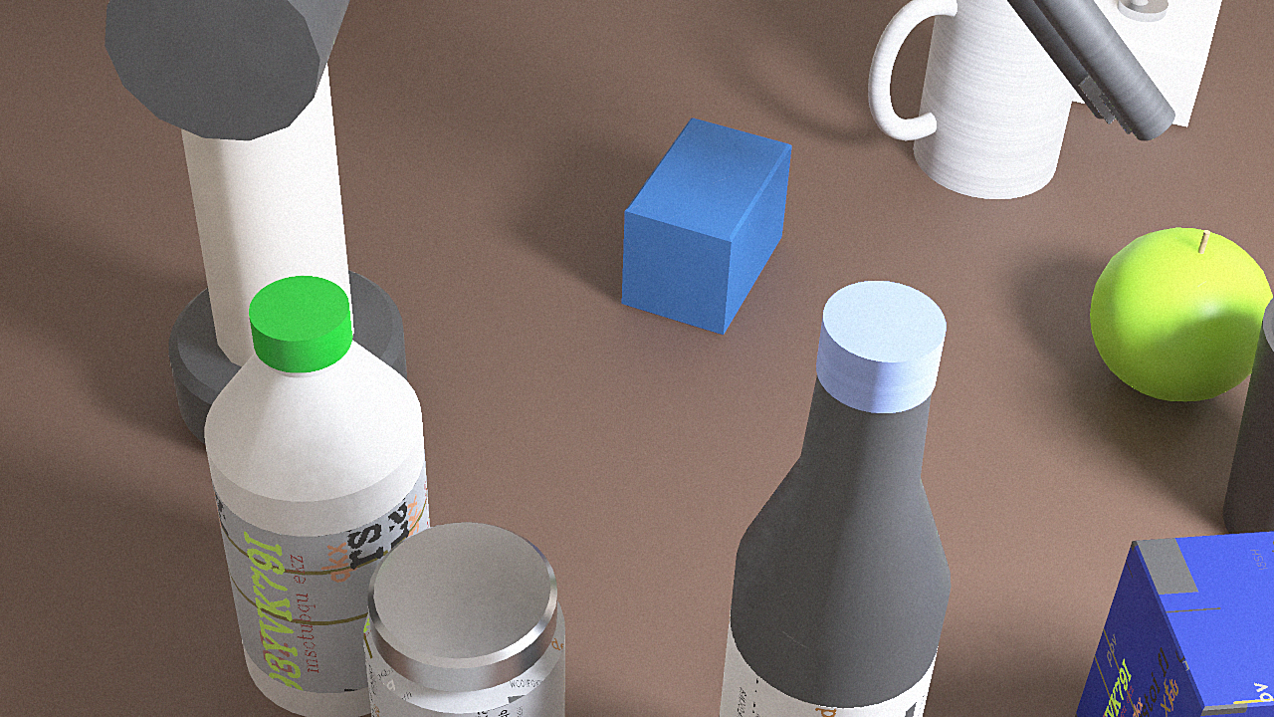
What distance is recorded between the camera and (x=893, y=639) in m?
0.482

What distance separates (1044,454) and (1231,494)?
0.246ft

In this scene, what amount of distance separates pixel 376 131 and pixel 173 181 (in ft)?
0.329

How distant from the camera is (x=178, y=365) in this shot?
0.708 m

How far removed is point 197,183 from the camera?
0.653 metres

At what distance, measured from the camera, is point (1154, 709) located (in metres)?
0.532

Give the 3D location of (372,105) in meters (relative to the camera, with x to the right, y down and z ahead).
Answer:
(-0.131, -0.126, 0.898)

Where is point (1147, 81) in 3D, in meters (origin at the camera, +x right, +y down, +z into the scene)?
(0.168, -0.092, 0.597)

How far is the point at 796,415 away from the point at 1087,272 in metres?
0.169

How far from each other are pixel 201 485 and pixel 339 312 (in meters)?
0.193

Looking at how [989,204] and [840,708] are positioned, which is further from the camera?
[989,204]

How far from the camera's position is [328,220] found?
67.0 centimetres

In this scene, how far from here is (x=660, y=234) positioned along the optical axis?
75.7cm

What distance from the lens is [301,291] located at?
0.550 m

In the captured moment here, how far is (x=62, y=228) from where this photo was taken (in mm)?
820

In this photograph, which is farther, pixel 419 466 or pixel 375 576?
pixel 419 466

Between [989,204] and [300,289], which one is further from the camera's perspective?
[989,204]
